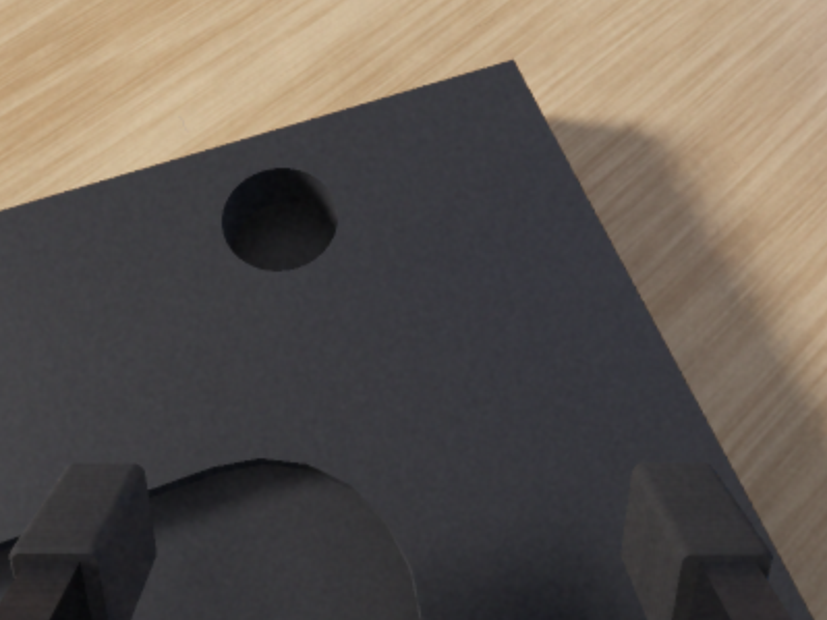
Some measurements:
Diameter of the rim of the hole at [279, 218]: 23 millimeters
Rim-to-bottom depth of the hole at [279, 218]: 14 millimeters
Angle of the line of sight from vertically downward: 21°
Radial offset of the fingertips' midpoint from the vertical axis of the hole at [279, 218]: 61 millimeters
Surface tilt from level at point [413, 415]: 0°
